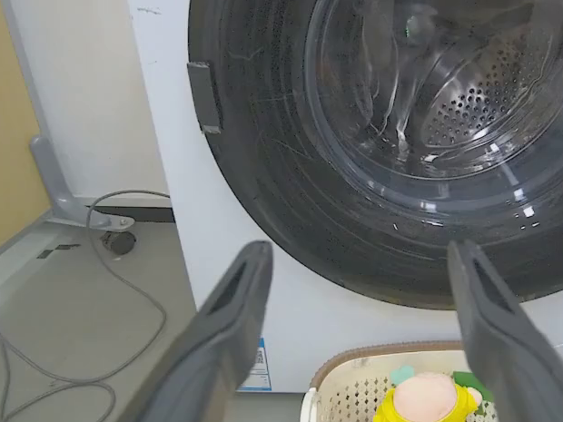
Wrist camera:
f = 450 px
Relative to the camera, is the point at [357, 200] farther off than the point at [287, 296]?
no

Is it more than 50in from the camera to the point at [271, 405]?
no

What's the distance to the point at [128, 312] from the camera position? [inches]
36.5

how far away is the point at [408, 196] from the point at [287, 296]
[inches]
7.7

